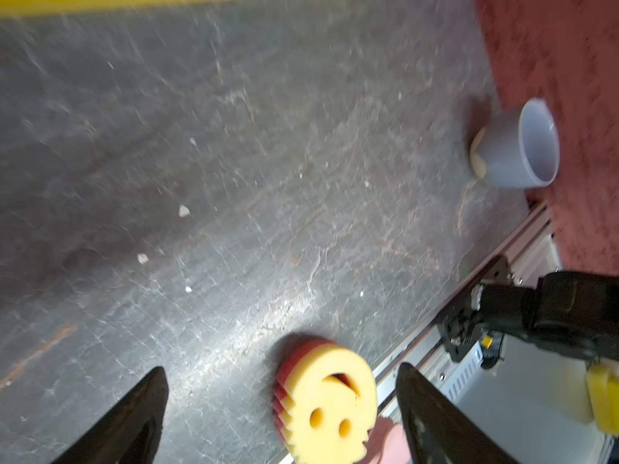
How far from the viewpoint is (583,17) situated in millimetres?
467

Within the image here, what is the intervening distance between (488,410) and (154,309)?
505 millimetres

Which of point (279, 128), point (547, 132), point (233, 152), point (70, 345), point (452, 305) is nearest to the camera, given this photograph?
point (70, 345)

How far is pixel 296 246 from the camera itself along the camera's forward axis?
0.28m

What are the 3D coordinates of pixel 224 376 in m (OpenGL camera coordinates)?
(-0.077, -0.120, -0.227)

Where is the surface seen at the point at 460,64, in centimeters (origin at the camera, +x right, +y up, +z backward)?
(25.1, 26.3, -46.7)

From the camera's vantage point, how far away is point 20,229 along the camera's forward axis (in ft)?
0.52

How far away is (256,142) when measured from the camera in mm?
256

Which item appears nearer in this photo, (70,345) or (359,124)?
(70,345)

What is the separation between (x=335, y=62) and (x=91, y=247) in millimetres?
314

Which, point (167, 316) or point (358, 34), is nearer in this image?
point (167, 316)

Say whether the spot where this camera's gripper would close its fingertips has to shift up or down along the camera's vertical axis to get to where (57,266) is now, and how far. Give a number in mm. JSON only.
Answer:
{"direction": "up", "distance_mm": 27}

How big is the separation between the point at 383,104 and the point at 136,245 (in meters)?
0.33

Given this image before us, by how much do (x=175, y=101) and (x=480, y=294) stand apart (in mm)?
456

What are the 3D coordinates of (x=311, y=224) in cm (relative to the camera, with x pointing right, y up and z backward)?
(0.1, 0.8, -28.6)

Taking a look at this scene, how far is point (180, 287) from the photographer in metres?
0.21

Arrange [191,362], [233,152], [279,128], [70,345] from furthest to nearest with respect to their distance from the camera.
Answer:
[279,128], [233,152], [191,362], [70,345]

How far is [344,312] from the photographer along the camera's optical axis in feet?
0.99

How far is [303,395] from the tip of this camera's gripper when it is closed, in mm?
156

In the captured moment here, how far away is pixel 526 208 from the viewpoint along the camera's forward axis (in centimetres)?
55.6

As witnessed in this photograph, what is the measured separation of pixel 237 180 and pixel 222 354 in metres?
0.15

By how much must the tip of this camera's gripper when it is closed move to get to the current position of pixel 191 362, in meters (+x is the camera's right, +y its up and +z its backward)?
(-0.090, -0.054, -0.119)

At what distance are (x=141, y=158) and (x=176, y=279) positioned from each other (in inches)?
3.83

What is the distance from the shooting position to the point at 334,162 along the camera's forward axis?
309mm

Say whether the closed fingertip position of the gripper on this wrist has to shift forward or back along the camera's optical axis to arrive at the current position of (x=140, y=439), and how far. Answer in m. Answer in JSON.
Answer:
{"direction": "back", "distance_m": 0.019}

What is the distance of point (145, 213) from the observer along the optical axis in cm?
20.0

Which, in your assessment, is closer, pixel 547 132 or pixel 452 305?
pixel 452 305
